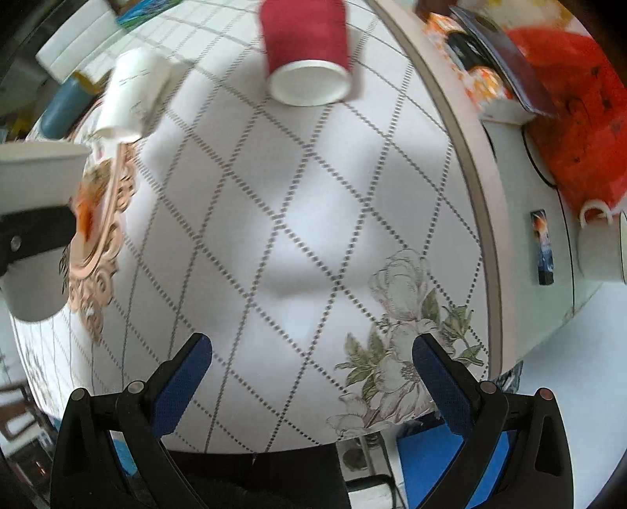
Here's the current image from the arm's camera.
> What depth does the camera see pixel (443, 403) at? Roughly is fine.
Roughly 7 cm.
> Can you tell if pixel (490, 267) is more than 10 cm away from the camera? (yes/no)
Yes.
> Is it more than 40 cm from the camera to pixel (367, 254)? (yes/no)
No.
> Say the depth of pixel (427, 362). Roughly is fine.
Roughly 9 cm.
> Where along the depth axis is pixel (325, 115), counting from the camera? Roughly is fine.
Roughly 18 cm.
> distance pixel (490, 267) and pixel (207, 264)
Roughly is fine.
Roughly 24 cm.
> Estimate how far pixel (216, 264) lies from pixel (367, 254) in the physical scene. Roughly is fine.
Roughly 12 cm.
